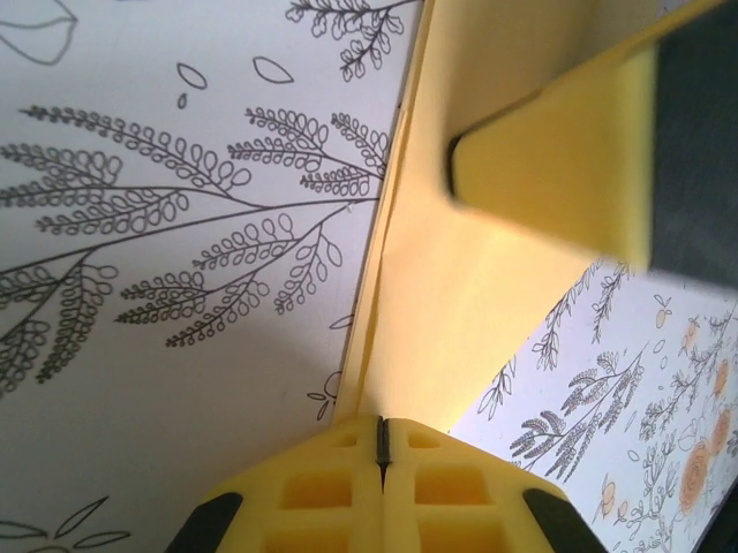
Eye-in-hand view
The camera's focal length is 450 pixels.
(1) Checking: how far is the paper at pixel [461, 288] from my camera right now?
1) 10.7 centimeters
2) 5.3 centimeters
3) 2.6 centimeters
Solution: 1) 10.7 centimeters
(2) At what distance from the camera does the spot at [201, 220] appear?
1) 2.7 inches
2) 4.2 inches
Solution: 1) 2.7 inches
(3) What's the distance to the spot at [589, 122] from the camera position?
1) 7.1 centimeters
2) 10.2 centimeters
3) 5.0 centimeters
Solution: 1) 7.1 centimeters
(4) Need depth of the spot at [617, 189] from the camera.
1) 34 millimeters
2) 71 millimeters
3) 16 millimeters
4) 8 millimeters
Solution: 2) 71 millimeters
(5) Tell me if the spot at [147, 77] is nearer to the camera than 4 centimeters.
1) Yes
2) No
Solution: 2) No
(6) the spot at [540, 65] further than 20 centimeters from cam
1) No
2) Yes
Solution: 1) No
